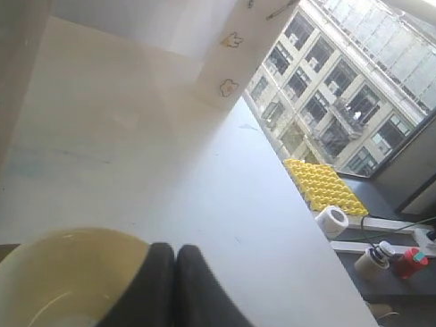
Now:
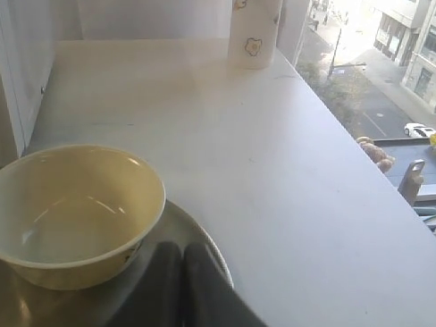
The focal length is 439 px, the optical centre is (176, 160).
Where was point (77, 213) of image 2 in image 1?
[85, 314]
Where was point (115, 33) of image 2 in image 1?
[60, 17]
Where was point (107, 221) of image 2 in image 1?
hidden
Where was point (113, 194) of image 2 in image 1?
hidden
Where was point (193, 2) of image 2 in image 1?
[159, 10]
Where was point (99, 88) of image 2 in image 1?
[60, 99]
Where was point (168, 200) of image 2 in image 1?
hidden
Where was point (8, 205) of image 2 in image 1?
[8, 310]
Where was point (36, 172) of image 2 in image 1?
[45, 260]
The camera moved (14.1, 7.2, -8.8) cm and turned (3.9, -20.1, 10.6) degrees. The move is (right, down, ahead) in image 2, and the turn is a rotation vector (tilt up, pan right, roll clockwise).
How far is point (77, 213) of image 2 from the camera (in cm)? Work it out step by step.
In image 1: (85, 314)
Lens distortion: small
Corrected for the turn = (85, 314) rotated by (-3.9, 20.1, -10.6) degrees = (273, 349)
Shift in x = 273 - 77 = 196 px
Pixels from centre = 273 - 176 = 97 px
Depth = (focal length * move right - pixels from centre * move ahead) / shift = (439 * 14.1 - 97 * (-8.8)) / 196 = (6189.9 - (-853.6)) / 196 = 7043.5 / 196 = 35.9 cm
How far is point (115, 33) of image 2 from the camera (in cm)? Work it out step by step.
In image 1: (60, 17)
Lens distortion: small
Corrected for the turn = (60, 17) rotated by (-3.9, 20.1, -10.6) degrees = (196, 63)
Shift in x = 196 - 115 = 81 px
Pixels from centre = 196 - 176 = 20 px
Depth = (focal length * move right - pixels from centre * move ahead) / shift = (439 * 14.1 - 20 * (-8.8)) / 81 = (6189.9 - (-176)) / 81 = 6365.9 / 81 = 78.6 cm
